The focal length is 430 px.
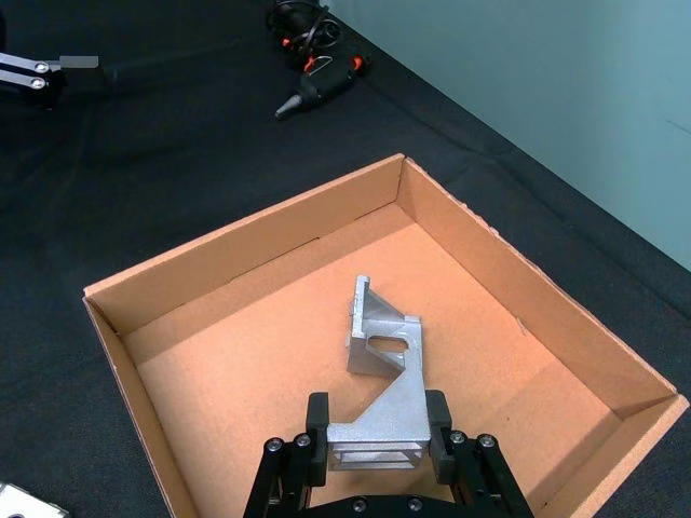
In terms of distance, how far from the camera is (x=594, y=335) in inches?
8.35

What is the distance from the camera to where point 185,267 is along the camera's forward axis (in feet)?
0.737

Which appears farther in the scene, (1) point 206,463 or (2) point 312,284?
(2) point 312,284

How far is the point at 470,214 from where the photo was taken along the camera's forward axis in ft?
0.817

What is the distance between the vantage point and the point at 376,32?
86.6 centimetres

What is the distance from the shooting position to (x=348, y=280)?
0.260m

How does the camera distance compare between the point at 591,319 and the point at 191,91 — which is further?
the point at 191,91

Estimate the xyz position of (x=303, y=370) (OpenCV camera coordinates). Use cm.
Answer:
(-2.1, 5.8, 22.2)

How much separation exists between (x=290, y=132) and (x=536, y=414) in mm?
268

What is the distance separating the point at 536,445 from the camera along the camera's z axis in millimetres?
207

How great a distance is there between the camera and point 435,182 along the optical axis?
264 millimetres

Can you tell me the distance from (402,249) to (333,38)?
21.4cm

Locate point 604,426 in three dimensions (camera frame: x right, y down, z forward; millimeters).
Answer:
(132, 85, 215)

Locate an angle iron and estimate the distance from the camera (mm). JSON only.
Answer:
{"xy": [379, 424], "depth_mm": 147}

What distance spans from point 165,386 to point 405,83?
336 millimetres

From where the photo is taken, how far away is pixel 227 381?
0.216 m

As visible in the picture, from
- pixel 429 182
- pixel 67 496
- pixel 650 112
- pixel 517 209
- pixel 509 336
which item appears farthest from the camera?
pixel 650 112

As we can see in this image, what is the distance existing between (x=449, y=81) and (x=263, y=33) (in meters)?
0.415
